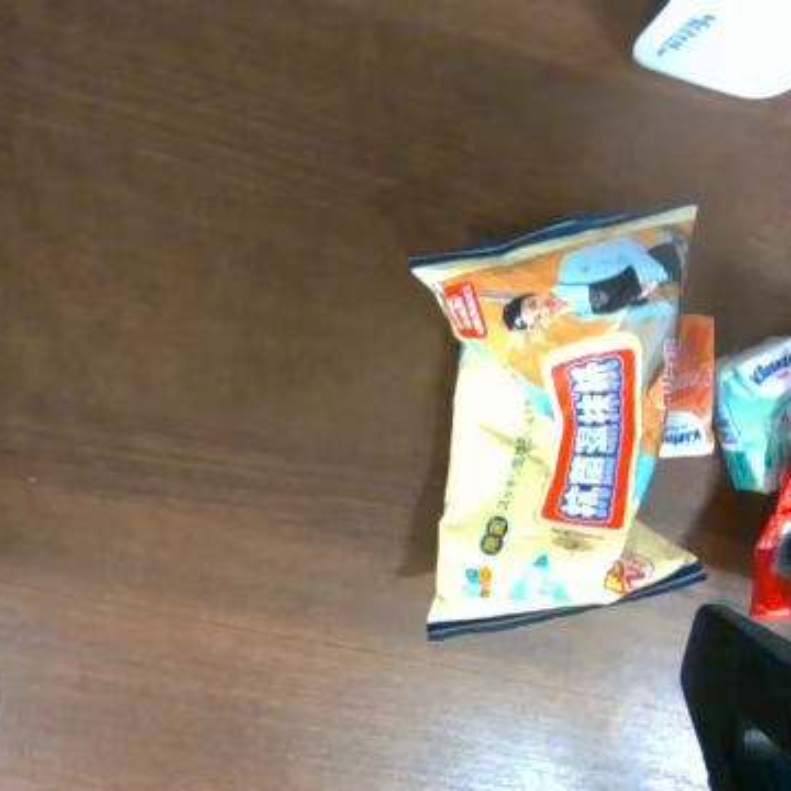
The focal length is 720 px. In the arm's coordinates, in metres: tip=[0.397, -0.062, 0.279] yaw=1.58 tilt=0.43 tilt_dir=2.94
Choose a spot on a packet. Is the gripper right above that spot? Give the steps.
Packet: pixel (765, 376)
Going straight down, the gripper lands at: (287, 442)
Error right in the image ~ 0.250 m
Error up in the image ~ 0.039 m
Image right, in the arm's axes = (cos(yaw), sin(yaw)) = (cos(1.58), sin(1.58)) = (-0.009, 1.000)
Image up, in the arm's axes = (-sin(yaw), cos(yaw)) = (-1.000, -0.009)
Move = error right * image right + error up * image up = 0.250 * (-0.009, 1.000) + 0.039 * (-1.000, -0.009) = (-0.041, 0.250) m
New position = tip + move = (0.397, -0.062) + (-0.041, 0.250) = (0.356, 0.188) m
Distance to move = sqrt((-0.041)**2 + 0.250**2) = 0.253 m
Lined up (within 0.02 m)? 0.253 >= 0.02, so no
